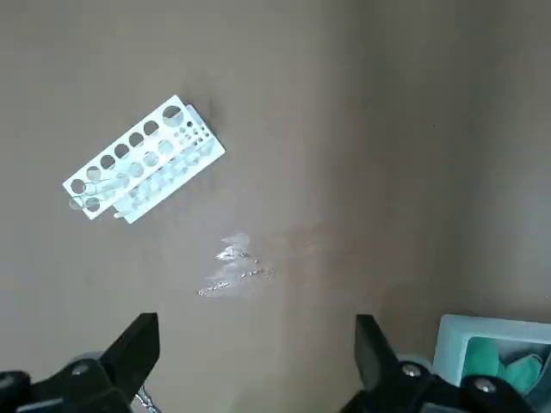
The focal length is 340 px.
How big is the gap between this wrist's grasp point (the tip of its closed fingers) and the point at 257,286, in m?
0.48

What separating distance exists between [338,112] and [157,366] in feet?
1.93

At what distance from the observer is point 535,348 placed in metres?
0.63

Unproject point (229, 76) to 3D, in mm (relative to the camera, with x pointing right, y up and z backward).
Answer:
(-80, 228, -562)

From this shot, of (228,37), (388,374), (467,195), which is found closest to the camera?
(388,374)

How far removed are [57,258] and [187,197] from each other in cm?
27.3

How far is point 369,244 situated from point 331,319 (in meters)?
0.16

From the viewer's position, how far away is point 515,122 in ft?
1.88

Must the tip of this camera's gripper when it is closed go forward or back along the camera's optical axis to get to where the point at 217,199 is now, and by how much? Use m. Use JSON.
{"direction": "forward", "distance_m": 0.440}

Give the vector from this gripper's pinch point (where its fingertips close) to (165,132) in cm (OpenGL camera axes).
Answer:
(-15.3, 16.6, -32.7)

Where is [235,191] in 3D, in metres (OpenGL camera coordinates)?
(-0.074, 0.035, -0.594)

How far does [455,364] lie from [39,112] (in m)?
0.84

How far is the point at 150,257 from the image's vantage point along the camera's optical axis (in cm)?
61.5

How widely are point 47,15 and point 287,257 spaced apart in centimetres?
57.3

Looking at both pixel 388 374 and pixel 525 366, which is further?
pixel 525 366

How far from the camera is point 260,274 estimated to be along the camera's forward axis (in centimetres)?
62.0

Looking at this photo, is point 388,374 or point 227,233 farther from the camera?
point 227,233

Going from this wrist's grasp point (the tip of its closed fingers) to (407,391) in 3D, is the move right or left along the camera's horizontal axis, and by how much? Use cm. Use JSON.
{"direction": "right", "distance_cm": 4.3}

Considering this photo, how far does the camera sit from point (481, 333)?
1.872 feet

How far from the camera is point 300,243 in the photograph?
0.61 meters

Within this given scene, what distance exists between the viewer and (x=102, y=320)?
0.64 m

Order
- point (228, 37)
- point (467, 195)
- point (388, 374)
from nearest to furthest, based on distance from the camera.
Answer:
1. point (388, 374)
2. point (228, 37)
3. point (467, 195)

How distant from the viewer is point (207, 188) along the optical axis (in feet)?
1.95

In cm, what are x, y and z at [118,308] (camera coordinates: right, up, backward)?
(-30.2, -18.5, -63.1)

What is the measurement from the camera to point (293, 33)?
55.1cm

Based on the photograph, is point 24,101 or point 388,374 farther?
point 24,101

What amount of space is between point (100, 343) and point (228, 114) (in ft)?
1.65
